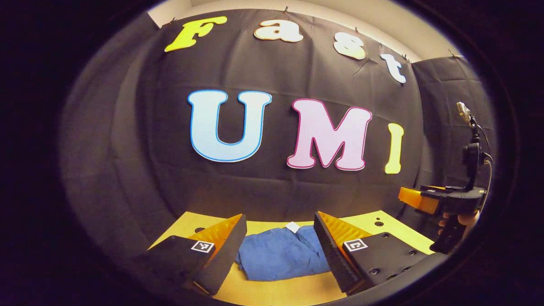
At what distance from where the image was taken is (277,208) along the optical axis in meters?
0.61

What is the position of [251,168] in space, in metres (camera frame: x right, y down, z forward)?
(-0.078, 0.066, 0.554)

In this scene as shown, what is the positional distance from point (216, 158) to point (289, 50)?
59.1cm

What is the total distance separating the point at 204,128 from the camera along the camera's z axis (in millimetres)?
496

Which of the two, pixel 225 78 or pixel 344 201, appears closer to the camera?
pixel 225 78

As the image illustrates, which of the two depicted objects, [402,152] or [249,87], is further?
[402,152]

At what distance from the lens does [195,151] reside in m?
0.51

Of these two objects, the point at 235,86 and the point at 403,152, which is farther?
the point at 403,152

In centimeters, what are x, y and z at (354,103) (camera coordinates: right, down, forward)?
(37.0, -25.7, 55.7)

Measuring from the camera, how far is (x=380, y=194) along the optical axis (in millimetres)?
682

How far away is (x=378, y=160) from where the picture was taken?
618 millimetres

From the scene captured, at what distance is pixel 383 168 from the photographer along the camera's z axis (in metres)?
0.64

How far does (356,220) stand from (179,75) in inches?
46.36

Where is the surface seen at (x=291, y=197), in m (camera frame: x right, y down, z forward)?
(0.084, 0.217, 0.606)

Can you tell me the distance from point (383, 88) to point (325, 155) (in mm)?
580

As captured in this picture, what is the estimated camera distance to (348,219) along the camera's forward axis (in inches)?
25.37

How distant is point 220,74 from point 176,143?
35.4cm

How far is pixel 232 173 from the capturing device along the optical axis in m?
0.55

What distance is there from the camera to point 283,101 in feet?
1.72

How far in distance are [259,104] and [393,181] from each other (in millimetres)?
916

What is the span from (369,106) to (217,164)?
29.49 inches
